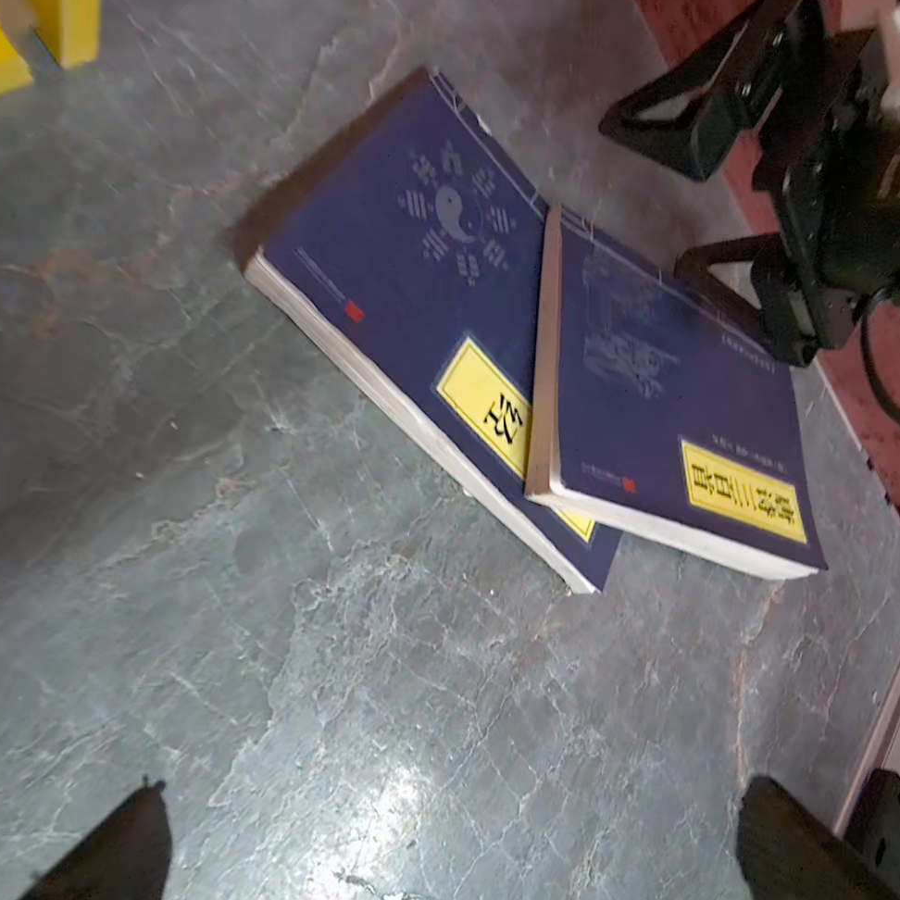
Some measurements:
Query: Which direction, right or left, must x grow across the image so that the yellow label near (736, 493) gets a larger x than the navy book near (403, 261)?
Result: right
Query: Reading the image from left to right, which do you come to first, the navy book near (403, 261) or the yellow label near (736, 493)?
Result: the navy book
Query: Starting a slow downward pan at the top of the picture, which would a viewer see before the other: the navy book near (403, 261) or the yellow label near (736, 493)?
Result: the navy book
